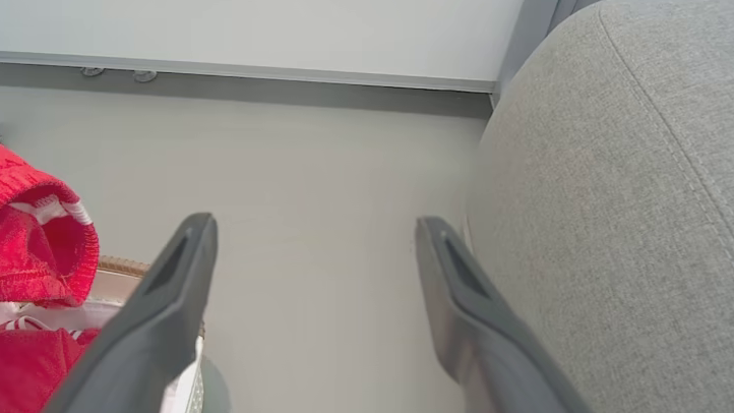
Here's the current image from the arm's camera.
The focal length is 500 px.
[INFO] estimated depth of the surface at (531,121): 14.8 in
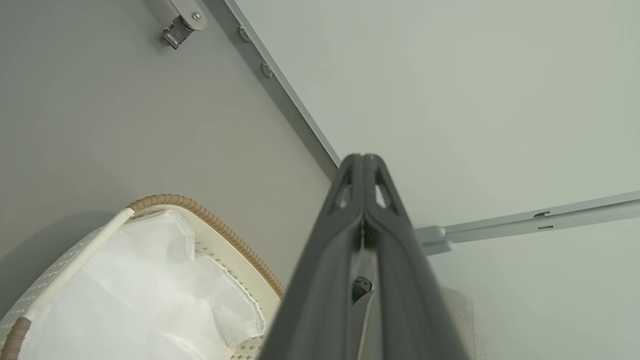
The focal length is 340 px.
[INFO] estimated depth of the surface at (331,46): 25.4 in
